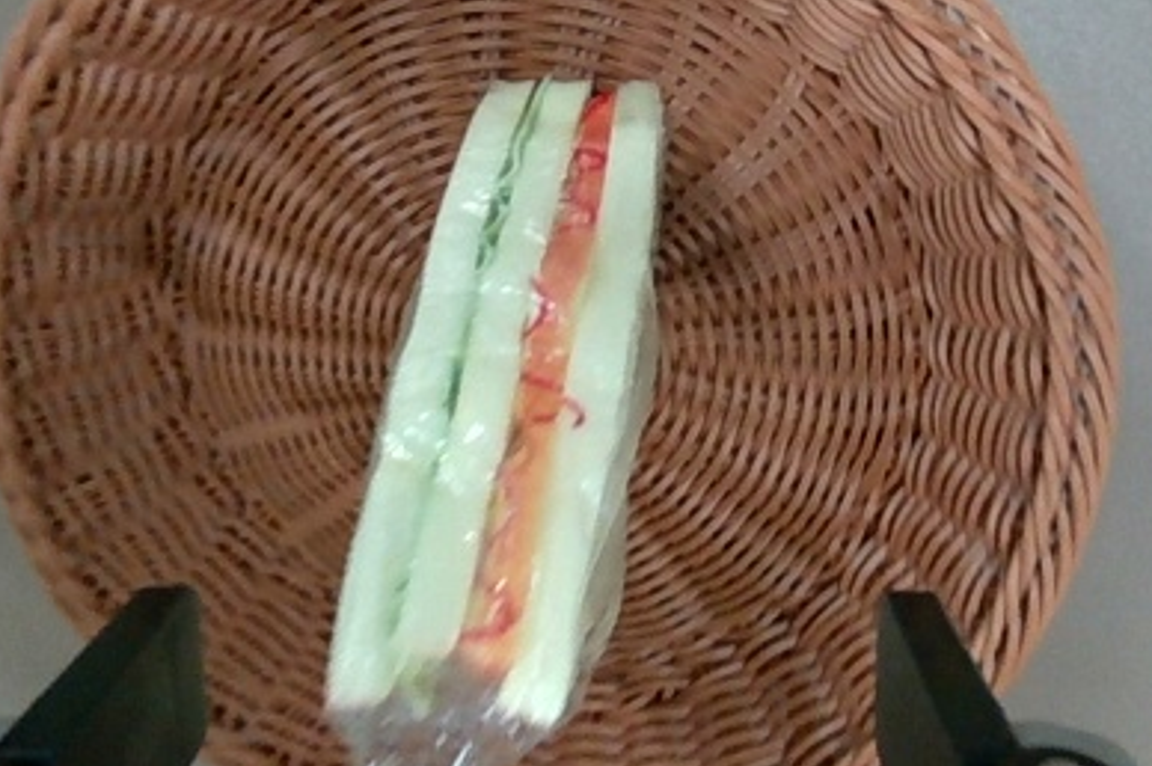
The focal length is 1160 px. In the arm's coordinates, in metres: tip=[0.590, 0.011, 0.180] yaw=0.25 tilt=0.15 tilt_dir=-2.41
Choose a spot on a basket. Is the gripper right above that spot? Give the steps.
Basket: at (241, 87)
Going straight down, the gripper lands at: (631, 384)
Offset right in the image ≈ -0.118 m
Offset up in the image ≈ 0.056 m
Image right, in the arm's axes = (cos(yaw), sin(yaw)) = (cos(0.25), sin(0.25)) = (0.969, 0.247)
Image up, in the arm's axes = (-sin(yaw), cos(yaw)) = (-0.247, 0.969)
Move = offset right × image right + offset up × image up = -0.118 × (0.969, 0.247) + 0.056 × (-0.247, 0.969) = (-0.128, 0.025) m
Goal = tip + move = (0.590, 0.011) + (-0.128, 0.025) = (0.462, 0.036) m
Distance to move = √((-0.128)² + 0.025²) = 0.130 m
Lined up (within 0.02 m)? 0.130 ≥ 0.02, so no
